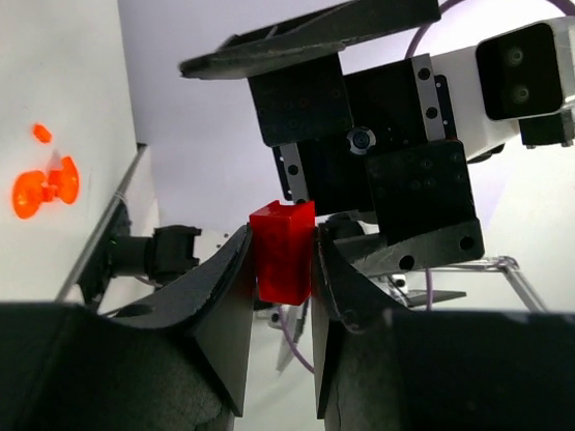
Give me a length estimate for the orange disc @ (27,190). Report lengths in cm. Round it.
about 5cm
